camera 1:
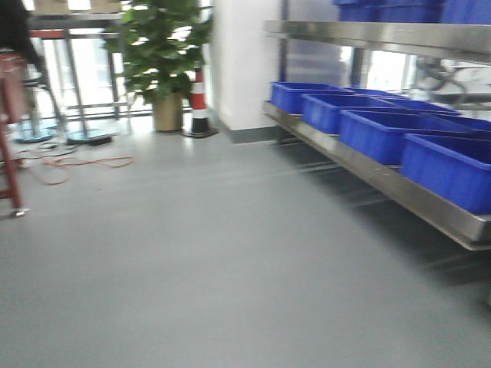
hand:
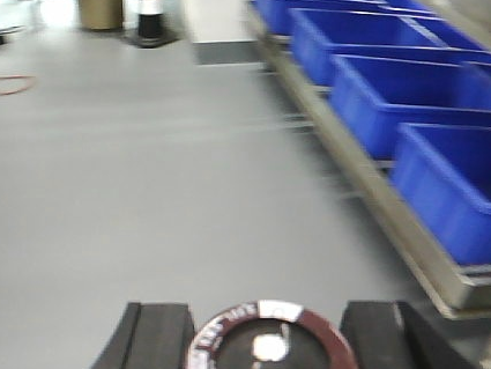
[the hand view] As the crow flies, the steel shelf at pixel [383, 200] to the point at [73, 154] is 1.1 m.
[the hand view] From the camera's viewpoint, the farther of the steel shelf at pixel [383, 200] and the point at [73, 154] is the point at [73, 154].
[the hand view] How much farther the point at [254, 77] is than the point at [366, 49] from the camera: 0.8 m.
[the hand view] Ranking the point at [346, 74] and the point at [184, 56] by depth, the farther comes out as the point at [184, 56].
